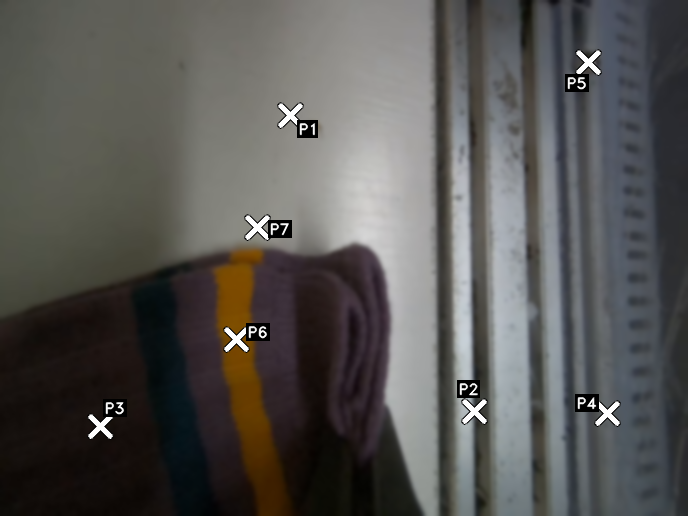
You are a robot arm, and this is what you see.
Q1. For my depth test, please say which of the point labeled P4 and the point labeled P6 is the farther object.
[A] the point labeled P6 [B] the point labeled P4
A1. B

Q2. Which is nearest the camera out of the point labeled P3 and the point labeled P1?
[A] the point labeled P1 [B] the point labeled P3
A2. B

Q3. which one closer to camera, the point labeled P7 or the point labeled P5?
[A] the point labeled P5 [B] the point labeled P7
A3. B

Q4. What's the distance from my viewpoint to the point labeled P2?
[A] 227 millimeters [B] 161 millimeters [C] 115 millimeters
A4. C

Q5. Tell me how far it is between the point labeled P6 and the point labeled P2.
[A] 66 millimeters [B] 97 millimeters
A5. B

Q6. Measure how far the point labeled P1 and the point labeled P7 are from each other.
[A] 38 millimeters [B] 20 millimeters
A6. A

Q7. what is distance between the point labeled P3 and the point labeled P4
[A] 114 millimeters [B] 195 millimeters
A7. B

